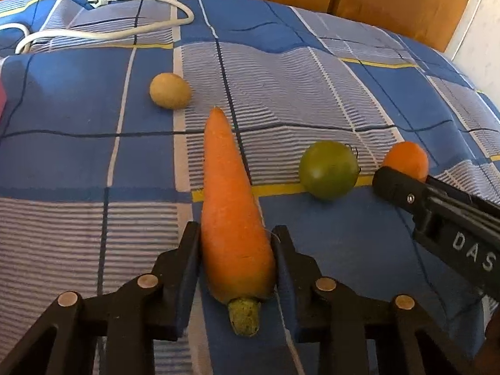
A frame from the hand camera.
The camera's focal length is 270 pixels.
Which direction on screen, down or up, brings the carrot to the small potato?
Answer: up
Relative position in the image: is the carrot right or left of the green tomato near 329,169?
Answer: left
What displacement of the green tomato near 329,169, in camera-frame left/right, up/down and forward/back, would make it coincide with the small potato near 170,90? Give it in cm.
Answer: left by 8.9 / up by 5.0 / forward by 3.7
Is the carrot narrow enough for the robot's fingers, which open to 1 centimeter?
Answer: no
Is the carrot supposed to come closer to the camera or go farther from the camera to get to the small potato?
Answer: farther
